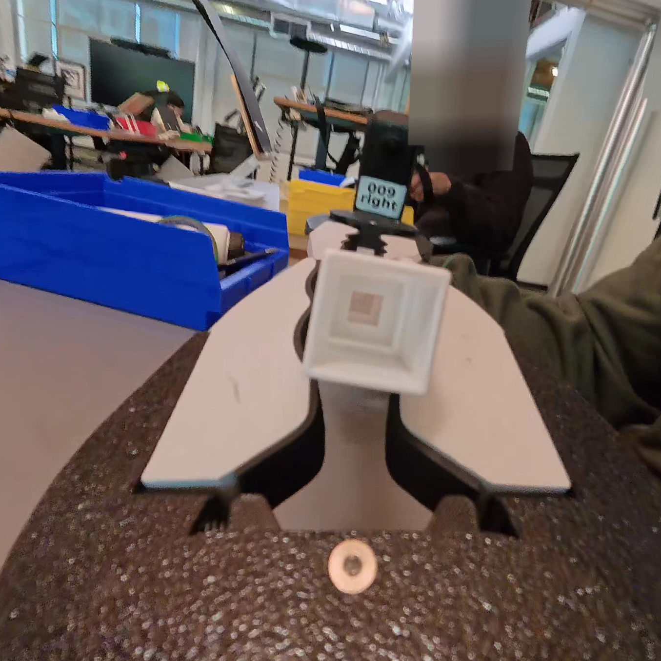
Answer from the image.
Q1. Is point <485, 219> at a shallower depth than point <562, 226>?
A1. Yes

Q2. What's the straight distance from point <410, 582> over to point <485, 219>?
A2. About 1111mm, straight-line.

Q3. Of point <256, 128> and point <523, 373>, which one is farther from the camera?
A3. Point <256, 128> is further.

